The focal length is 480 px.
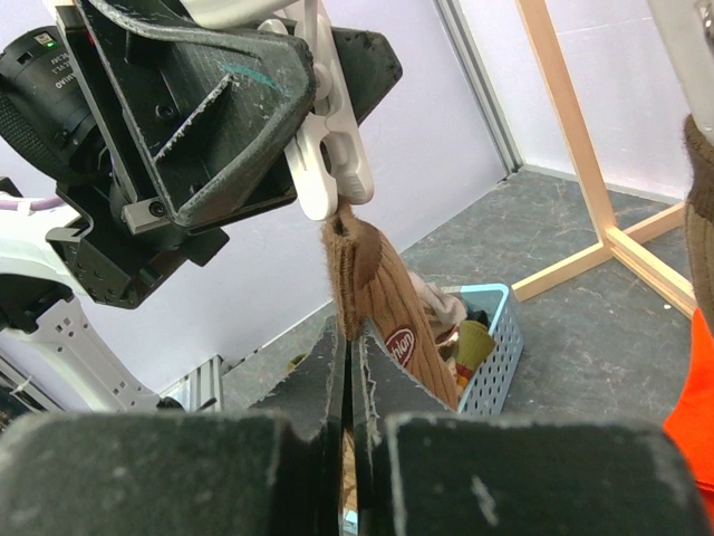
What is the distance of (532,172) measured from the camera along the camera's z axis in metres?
0.906

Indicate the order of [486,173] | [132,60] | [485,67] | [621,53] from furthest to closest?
[486,173] → [485,67] → [621,53] → [132,60]

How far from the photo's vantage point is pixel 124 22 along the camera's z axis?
0.153m

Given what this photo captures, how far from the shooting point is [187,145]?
0.532 ft

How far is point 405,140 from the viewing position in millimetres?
939

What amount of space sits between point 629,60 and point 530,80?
0.220 metres

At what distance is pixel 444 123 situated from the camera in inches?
37.41

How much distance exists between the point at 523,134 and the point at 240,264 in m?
0.600

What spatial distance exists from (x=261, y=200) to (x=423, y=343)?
8.1 cm

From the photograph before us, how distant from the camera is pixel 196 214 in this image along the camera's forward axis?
0.530 ft

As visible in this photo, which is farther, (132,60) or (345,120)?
(132,60)

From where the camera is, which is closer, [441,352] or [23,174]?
[441,352]

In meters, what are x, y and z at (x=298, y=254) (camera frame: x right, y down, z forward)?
(-0.116, -0.027, 0.954)

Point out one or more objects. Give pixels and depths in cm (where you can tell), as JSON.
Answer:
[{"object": "small white clip", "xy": [331, 168], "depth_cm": 14.6}, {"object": "small red logo", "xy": [401, 345]}]

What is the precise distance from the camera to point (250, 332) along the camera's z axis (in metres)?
0.982

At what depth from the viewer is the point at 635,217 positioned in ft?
2.165

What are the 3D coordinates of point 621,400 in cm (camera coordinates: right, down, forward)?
(25.3, 12.6, 45.7)

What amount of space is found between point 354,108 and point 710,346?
41.1 centimetres
